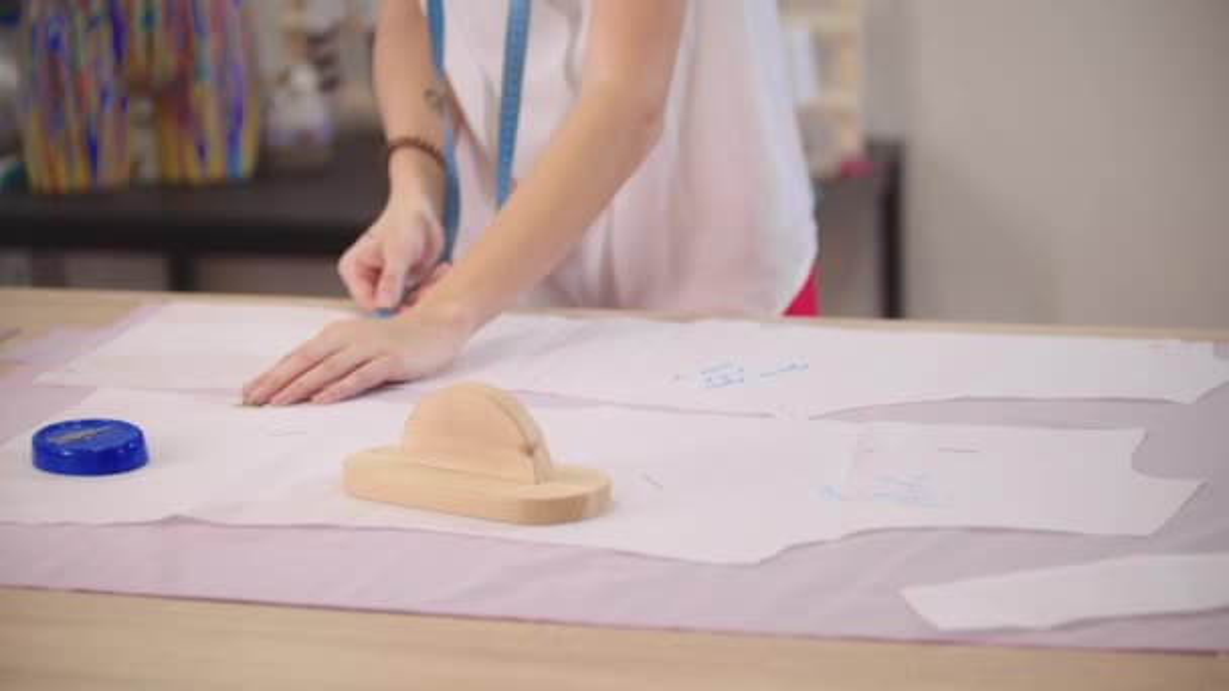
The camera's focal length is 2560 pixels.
Checking point (x=1060, y=544) against point (x=411, y=53), the farther from the camera turns out to be point (x=411, y=53).
distance from the blue round container at (x=89, y=447) to the wooden pressing tool at (x=478, y=463) is roughly 0.30 m
The actual distance between point (x=775, y=538) and point (x=411, y=53) is close to 0.93 m.
The camera sees the wooden pressing tool at a depth of 1.84 m.
The depth of point (x=775, y=538) is 1.77 m.
A straight line from point (x=1193, y=546) to point (x=1060, y=544) would be 0.09 m long.
The range from the camera to the blue round container is 1.90 m.
